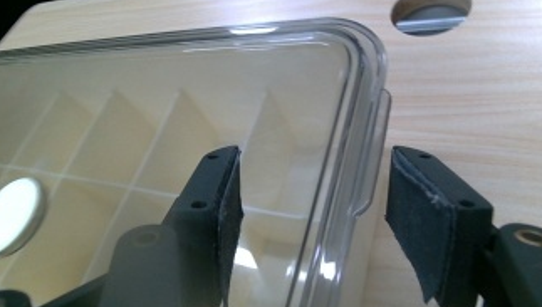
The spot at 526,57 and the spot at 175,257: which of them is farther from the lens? spot at 526,57
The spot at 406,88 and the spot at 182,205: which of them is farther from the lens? spot at 406,88
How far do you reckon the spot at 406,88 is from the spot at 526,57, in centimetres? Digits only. 6.2
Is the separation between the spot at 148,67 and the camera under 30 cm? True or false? true
